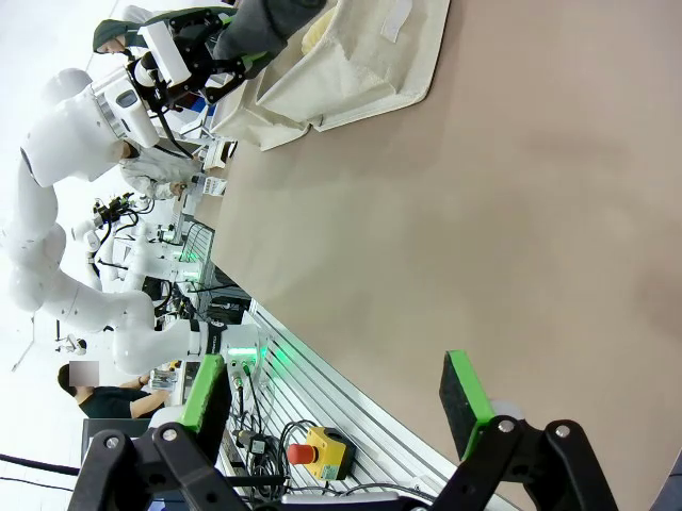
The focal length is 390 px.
distance camera the yellow housing at pixel column 333, row 454 Answer: 0.591 m or so.
How far away from the viewer does the spot at pixel column 171, row 62 sit? Answer: That's 0.334 m.
In three-dimensional space, how far apart are the spot at pixel column 556, row 148 and the yellow housing at pixel column 333, row 454? Answer: 0.558 m
Under 0.5 m from the camera, the spot at pixel column 556, row 148? True or false? Answer: true
